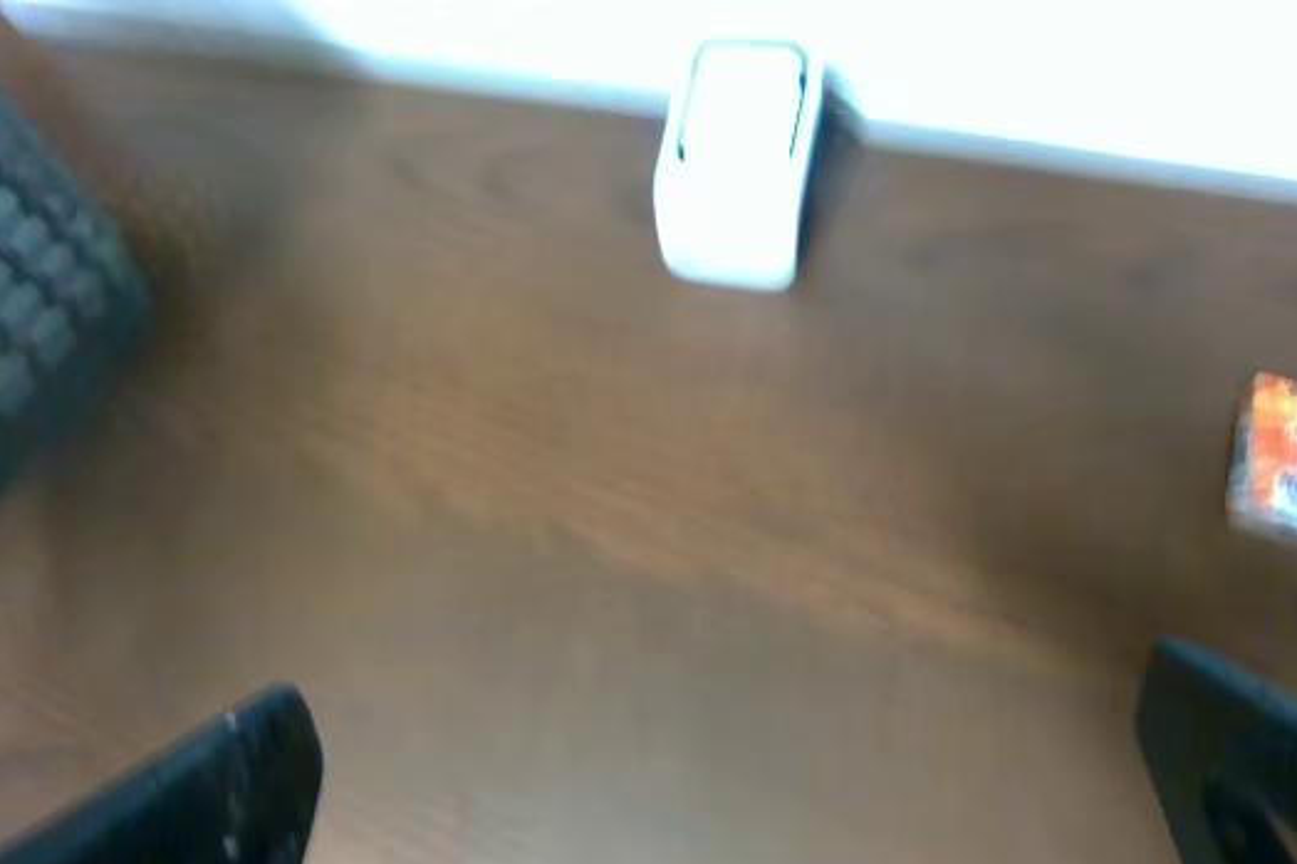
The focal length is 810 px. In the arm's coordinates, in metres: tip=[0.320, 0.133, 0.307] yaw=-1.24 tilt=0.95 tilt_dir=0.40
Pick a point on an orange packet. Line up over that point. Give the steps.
Orange packet: at (1295, 491)
Spot straight below the gripper: (771, 859)
Gap right in the image ≈ 0.262 m
Gap up in the image ≈ 0.160 m
Image right, in the arm's axes = (cos(yaw), sin(yaw)) = (cos(-1.24), sin(-1.24)) = (0.325, -0.946)
Image up, in the arm's axes = (-sin(yaw), cos(yaw)) = (0.946, 0.325)
Move = gap right × image right + gap up × image up = 0.262 × (0.325, -0.946) + 0.160 × (0.946, 0.325) = (0.237, -0.196) m
New position = tip + move = (0.320, 0.133) + (0.237, -0.196) = (0.557, -0.063) m
Length of the move = √(0.237² + (-0.196)²) = 0.308 m
Already lined up (within 0.02 m)? 0.308 ≥ 0.02, so no
